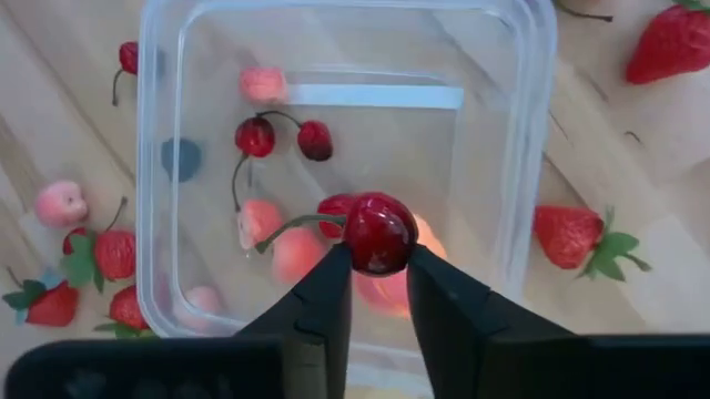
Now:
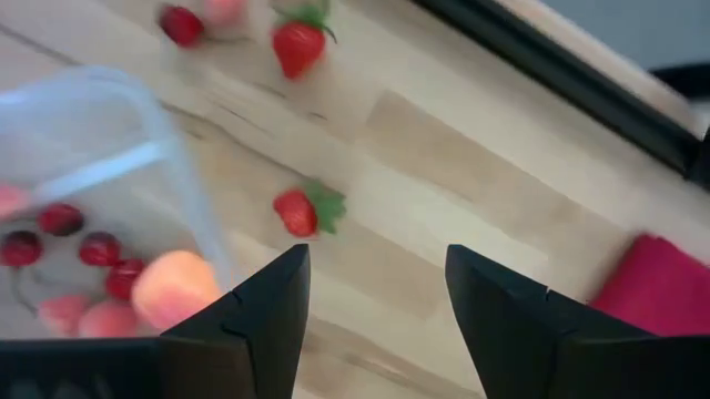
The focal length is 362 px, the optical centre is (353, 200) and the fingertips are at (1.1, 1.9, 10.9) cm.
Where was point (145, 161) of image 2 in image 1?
[435, 105]
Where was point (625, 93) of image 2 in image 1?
out of view
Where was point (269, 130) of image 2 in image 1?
[567, 129]
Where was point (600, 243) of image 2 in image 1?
out of view
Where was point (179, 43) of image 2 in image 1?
out of view
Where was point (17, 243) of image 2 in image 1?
[257, 131]
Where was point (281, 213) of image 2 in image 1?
[545, 230]
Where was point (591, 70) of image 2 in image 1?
out of view
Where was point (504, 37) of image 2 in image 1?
out of view
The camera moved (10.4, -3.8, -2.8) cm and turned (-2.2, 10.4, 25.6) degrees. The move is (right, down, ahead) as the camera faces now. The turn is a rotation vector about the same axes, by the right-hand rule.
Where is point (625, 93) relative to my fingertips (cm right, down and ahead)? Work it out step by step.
Match in image 1: out of view, so can't triangulate
Depth by eye ≈ 22.6 cm
Right of the camera ≈ 17.2 cm
Down from the camera ≈ -6.8 cm
Offset = (right, down, depth) - fingertips = (17.2, -6.8, 22.6) - (1.1, 1.9, 10.9) = (16.1, -8.7, 11.7) cm
Would the fingertips close on that exact spot? no
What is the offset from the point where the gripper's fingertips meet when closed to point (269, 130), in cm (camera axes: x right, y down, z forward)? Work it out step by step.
Match in image 1: (567, 129)
Lens distortion: small
Without the rotation = (567, 129) rotated by (2.2, -10.4, -25.6) degrees = (440, 54)
Disparity in x = 440 - 269 = 171 px
Pixels from centre = 440 - 353 = 87 px
Depth = (focal length · move right - pixels from centre · move ahead) / disparity = (362 · 10.4 - 87 · (-2.8)) / 171 = (3764.8 - (-243.6)) / 171 = 4008.4 / 171 = 23.4 cm
Right of the camera = (x - centre x) · depth / focal length = (269 - 353) · 23.4 / 362 = -5.4 cm
Down from the camera = (y - centre y) · depth / focal length = (130 - 200) · 23.4 / 362 = -4.5 cm
Offset = (right, down, depth) - fingertips = (-5.4, -4.5, 23.4) - (1.1, 1.9, 10.9) = (-6.5, -6.4, 12.5) cm
Would the fingertips close on that exact spot? no
